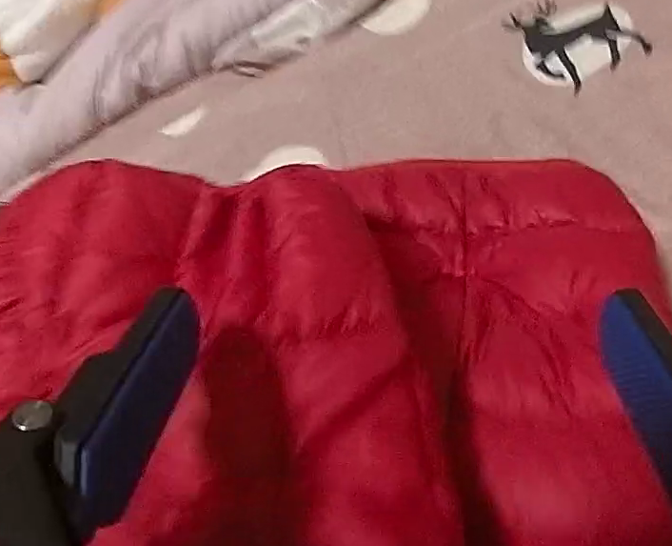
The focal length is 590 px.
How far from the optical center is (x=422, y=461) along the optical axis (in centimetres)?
12.1

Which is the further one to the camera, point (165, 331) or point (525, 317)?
point (525, 317)

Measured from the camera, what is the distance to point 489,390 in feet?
0.460

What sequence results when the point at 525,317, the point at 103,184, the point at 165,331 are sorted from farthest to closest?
the point at 103,184 > the point at 525,317 > the point at 165,331

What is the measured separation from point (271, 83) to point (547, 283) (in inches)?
13.71

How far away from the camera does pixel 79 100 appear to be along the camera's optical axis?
0.532m

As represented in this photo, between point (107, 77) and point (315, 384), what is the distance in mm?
505

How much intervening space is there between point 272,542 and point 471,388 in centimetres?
6.3

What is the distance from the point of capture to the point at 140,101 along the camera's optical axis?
0.536 meters

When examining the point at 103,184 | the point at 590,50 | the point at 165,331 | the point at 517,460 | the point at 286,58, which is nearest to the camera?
the point at 165,331

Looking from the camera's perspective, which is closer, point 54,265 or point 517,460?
point 517,460

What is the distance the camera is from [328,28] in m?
0.449

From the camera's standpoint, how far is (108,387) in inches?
3.44

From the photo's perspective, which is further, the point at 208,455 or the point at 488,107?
the point at 488,107

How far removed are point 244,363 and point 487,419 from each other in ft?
0.194

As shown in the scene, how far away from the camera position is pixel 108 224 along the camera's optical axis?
173mm

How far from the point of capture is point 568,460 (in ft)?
0.400

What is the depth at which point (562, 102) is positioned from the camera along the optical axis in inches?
10.78

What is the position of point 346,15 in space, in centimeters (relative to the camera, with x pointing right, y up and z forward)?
(0.6, 20.8, 44.4)

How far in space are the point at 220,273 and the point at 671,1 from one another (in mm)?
289

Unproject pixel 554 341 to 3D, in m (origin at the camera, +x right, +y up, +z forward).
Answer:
(0.055, -0.019, 0.143)

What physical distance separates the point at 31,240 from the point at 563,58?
27.8cm

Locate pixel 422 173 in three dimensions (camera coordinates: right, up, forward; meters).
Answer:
(0.030, 0.035, 0.204)
